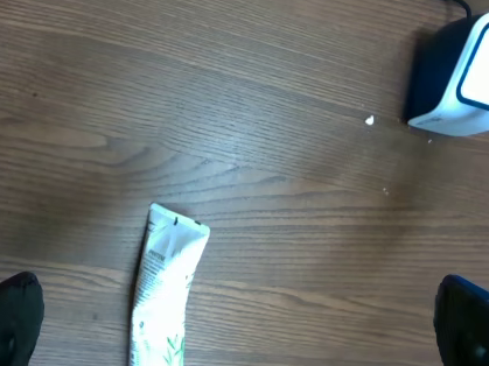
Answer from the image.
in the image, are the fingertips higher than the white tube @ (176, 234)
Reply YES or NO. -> NO.
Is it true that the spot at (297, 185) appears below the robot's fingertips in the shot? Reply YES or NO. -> NO.
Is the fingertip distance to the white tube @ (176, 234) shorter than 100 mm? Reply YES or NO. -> NO.
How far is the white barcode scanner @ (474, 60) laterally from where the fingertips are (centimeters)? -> 24.4 cm to the right.
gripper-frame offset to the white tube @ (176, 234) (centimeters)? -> 5.1 cm to the left, 13.4 cm down, 20.2 cm forward.
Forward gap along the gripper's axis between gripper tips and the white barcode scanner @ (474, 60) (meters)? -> 0.318 m.
